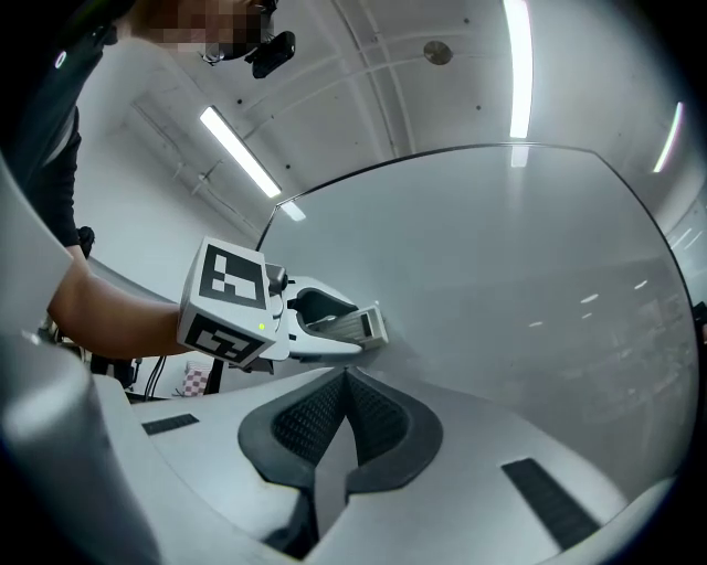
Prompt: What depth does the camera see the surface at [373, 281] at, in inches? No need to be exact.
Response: 11 in.

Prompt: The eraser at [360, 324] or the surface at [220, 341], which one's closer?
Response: The surface at [220, 341], it seems.

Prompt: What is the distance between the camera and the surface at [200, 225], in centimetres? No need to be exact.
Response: It's roughly 214 cm from the lens.

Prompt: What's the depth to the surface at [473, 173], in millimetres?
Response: Depth: 305 mm.

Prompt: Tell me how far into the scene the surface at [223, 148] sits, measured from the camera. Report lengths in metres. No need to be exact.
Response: I'd estimate 1.45 m.

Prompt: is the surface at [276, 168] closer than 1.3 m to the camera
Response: no

